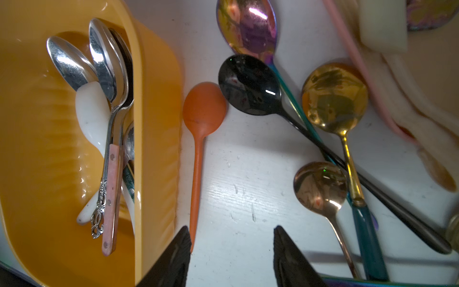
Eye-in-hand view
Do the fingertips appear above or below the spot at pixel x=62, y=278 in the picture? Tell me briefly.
The fingertips appear above the spot at pixel x=62, y=278 in the picture.
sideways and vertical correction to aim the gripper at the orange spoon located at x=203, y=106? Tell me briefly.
Correction is 0.023 meters left and 0.052 meters up.
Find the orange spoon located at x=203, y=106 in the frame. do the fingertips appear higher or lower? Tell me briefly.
The fingertips are lower in the frame.
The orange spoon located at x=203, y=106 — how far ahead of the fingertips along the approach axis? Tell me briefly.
Around 0.074 meters forward.
